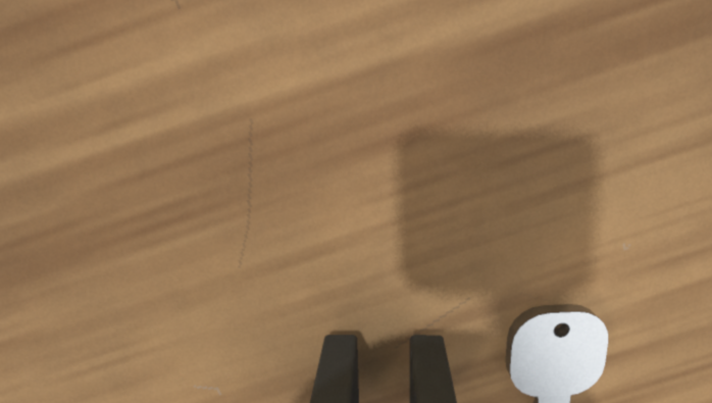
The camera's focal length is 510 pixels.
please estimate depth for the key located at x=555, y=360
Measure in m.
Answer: ~0.123 m
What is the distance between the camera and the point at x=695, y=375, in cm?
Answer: ~13.1 cm
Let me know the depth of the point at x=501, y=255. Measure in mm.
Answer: ~118 mm
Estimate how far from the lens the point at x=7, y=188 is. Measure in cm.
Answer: ~10.9 cm
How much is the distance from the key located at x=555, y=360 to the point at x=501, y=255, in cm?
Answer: ~3.0 cm
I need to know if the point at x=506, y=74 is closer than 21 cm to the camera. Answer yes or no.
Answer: Yes
